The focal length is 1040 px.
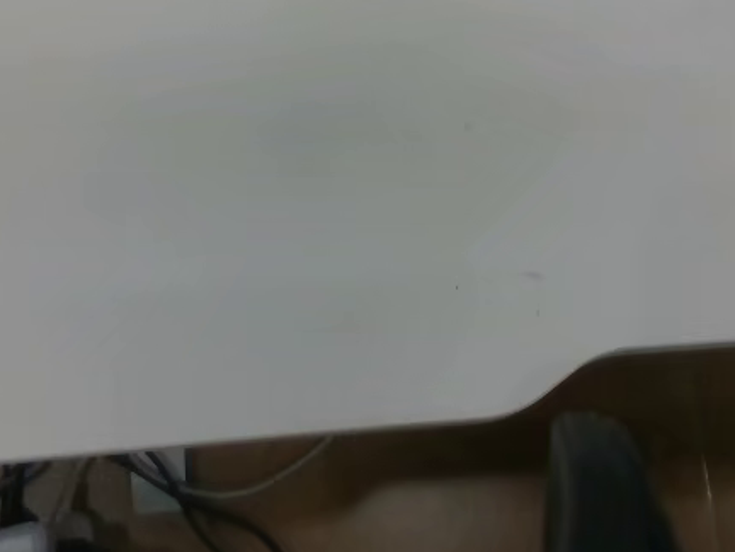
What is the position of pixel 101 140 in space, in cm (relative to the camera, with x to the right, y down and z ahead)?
(-11.4, -5.8, 44.8)

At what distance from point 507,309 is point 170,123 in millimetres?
165

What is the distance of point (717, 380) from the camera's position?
1262 millimetres

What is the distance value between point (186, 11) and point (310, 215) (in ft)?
0.360

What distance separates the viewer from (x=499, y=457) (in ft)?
4.114

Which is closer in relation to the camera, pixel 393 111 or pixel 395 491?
pixel 393 111

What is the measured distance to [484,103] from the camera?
45.7 centimetres

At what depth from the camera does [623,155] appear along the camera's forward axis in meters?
0.454

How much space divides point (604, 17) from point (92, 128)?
232 millimetres

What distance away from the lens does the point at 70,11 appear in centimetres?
46.0

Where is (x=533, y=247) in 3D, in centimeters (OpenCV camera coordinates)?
(7.1, -1.2, 44.3)

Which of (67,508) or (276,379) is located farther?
(67,508)

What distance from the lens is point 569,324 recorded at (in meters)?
0.436

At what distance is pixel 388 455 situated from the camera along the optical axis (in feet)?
4.139

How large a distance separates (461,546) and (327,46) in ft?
2.934

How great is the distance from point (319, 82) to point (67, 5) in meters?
0.117

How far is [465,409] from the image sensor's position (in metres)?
0.427

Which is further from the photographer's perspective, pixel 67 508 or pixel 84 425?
pixel 67 508

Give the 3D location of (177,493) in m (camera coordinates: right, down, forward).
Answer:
(-0.226, 0.259, 1.254)

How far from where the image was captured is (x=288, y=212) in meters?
0.444

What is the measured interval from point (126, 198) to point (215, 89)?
0.062 meters
